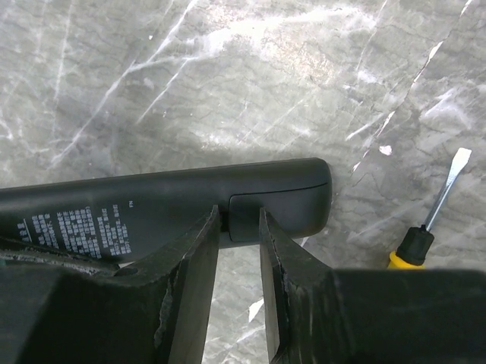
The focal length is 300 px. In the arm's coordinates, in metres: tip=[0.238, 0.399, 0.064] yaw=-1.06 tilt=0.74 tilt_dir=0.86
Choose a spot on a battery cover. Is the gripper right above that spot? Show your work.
Battery cover: at (285, 205)
Spot straight below the gripper: (239, 215)
Error right in the image ~ 0.021 m
Error up in the image ~ 0.004 m
Image right, in the arm's axes = (cos(yaw), sin(yaw)) = (cos(-1.06), sin(-1.06)) = (0.489, -0.872)
Image up, in the arm's axes = (-sin(yaw), cos(yaw)) = (0.872, 0.489)
Move = error right * image right + error up * image up = 0.021 * (0.489, -0.872) + 0.004 * (0.872, 0.489) = (0.014, -0.016) m
Goal = tip + move = (0.238, 0.399) + (0.014, -0.016) = (0.252, 0.383) m
Length of the move = sqrt(0.014**2 + (-0.016)**2) = 0.021 m
Lined up (within 0.02 m)? 0.021 >= 0.02, so no
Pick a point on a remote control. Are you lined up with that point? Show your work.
Remote control: at (152, 205)
Spot straight below the gripper: (239, 215)
Error right in the image ~ -0.038 m
Error up in the image ~ 0.008 m
Image right, in the arm's axes = (cos(yaw), sin(yaw)) = (cos(-1.06), sin(-1.06)) = (0.489, -0.872)
Image up, in the arm's axes = (-sin(yaw), cos(yaw)) = (0.872, 0.489)
Move = error right * image right + error up * image up = -0.038 * (0.489, -0.872) + 0.008 * (0.872, 0.489) = (-0.012, 0.037) m
Goal = tip + move = (0.238, 0.399) + (-0.012, 0.037) = (0.226, 0.436) m
Length of the move = sqrt((-0.012)**2 + 0.037**2) = 0.039 m
Lined up (within 0.02 m)? 0.039 >= 0.02, so no
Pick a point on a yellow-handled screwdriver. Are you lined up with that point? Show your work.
Yellow-handled screwdriver: at (425, 235)
Spot straight below the gripper: (239, 215)
Error right in the image ~ 0.094 m
Error up in the image ~ -0.014 m
Image right, in the arm's axes = (cos(yaw), sin(yaw)) = (cos(-1.06), sin(-1.06)) = (0.489, -0.872)
Image up, in the arm's axes = (-sin(yaw), cos(yaw)) = (0.872, 0.489)
Move = error right * image right + error up * image up = 0.094 * (0.489, -0.872) + (-0.014) * (0.872, 0.489) = (0.034, -0.089) m
Goal = tip + move = (0.238, 0.399) + (0.034, -0.089) = (0.272, 0.310) m
Length of the move = sqrt(0.034**2 + (-0.089)**2) = 0.095 m
Lined up (within 0.02 m)? 0.095 >= 0.02, so no
